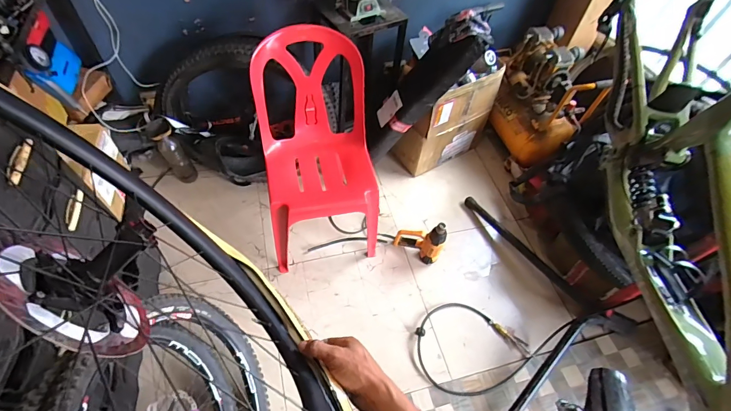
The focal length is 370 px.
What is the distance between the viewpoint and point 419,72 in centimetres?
156.8

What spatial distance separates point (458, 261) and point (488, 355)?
420 mm

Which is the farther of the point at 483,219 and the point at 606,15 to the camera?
the point at 483,219

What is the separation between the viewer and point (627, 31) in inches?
40.97

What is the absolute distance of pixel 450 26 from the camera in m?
1.428

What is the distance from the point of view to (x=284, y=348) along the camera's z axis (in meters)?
0.544

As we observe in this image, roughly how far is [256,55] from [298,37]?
14.7 centimetres

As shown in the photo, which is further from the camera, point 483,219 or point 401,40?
point 483,219

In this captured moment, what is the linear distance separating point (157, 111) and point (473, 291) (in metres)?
1.524

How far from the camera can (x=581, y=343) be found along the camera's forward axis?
1.494 metres

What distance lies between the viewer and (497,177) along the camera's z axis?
2.017m

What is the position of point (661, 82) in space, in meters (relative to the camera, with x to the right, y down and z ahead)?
(0.886, -0.368, 1.116)

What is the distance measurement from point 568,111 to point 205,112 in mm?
1654

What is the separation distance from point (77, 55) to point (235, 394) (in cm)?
137.5

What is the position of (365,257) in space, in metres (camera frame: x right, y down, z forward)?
(0.001, 0.229, 1.647)

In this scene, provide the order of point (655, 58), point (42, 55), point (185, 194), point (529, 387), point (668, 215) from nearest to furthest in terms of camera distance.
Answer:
point (668, 215), point (42, 55), point (529, 387), point (185, 194), point (655, 58)

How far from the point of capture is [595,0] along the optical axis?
66.65 inches

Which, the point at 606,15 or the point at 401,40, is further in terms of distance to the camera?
the point at 401,40

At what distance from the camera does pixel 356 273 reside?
1.612 m

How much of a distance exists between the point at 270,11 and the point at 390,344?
1.401 m

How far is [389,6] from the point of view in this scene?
59.92 inches

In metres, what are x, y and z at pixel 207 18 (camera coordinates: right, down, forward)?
(-0.624, -0.740, 1.473)

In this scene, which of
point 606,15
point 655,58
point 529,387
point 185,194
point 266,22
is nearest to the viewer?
point 606,15
